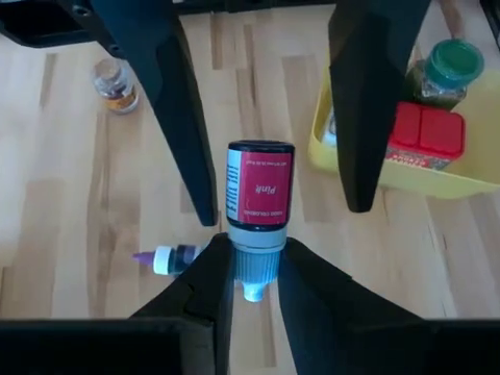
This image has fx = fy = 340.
- Looking through the wrist camera, on which side of the gripper would you find the purple-capped bottle @ column 164, row 256: right or left?
= left
- Is it accurate to tell a viewer of this photo that the purple-capped bottle @ column 164, row 256 sits on the right side of the pink label @ column 259, row 188?
= no
- If a cover slid in from the right edge of the image, would the small jar @ column 111, row 83 be hidden after or before the pale cap @ column 254, row 261?
= after
- If a person described the pale cap @ column 254, row 261 as being to the left of the small jar @ column 111, row 83 here, did they get it right?
= no
- Someone says the pale cap @ column 254, row 261 is farther from the camera than the small jar @ column 111, row 83. Are they right?
= no
